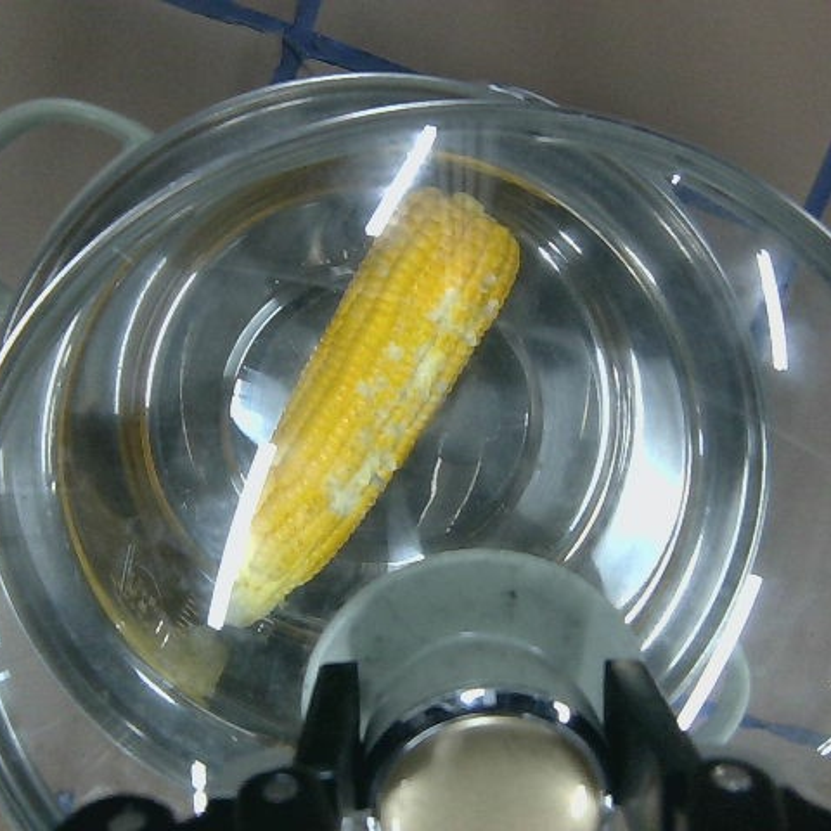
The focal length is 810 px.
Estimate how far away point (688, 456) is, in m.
0.27
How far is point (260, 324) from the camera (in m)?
0.26
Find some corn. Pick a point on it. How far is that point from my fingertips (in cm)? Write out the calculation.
Where the fingertips would meet: at (480, 705), depth ~ 16.0 cm
Corn: at (430, 286), depth ~ 25.5 cm
Forward = object depth - fingertip depth = 25.5 - 16.0 = 9.5 cm
Right of the fingertips ~ -0.9 cm
Down from the fingertips ~ -9.9 cm
Straight-line distance = sqrt(forward**2 + right**2 + down**2) = sqrt(9.5**2 + (-0.9)**2 + (-9.9)**2) = 13.8 cm
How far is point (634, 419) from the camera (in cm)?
27.8
